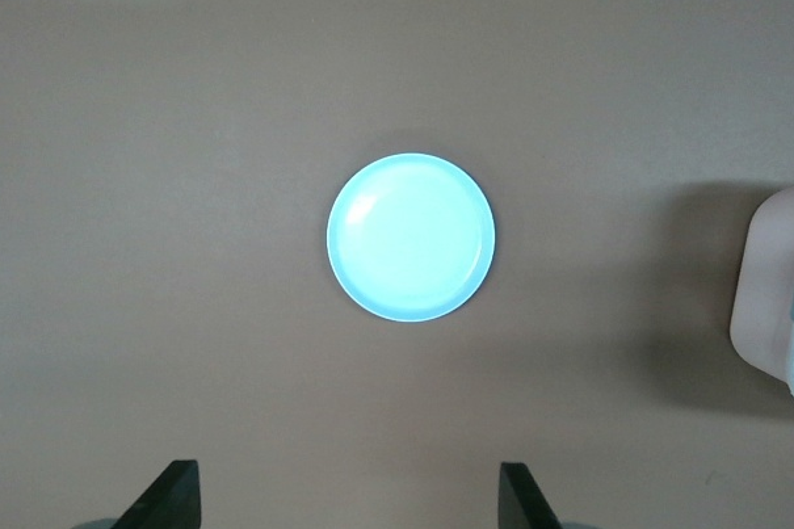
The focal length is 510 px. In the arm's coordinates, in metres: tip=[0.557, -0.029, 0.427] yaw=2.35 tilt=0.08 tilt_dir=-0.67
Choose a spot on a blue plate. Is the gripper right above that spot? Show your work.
Blue plate: at (410, 227)
Going straight down, the gripper lands at: (400, 316)
Gap right in the picture ≈ 0.012 m
Gap up in the picture ≈ 0.100 m
Picture right, in the arm's axes = (cos(yaw), sin(yaw)) = (cos(2.35), sin(2.35)) = (-0.703, 0.711)
Picture up, in the arm's axes = (-sin(yaw), cos(yaw)) = (-0.711, -0.703)
Move = gap right × picture right + gap up × picture up = 0.012 × (-0.703, 0.711) + 0.100 × (-0.711, -0.703) = (-0.080, -0.062) m
Goal = tip + move = (0.557, -0.029) + (-0.080, -0.062) = (0.477, -0.091) m
Distance to move = √((-0.080)² + (-0.062)²) = 0.101 m
Lined up (within 0.02 m)? 0.101 ≥ 0.02, so no
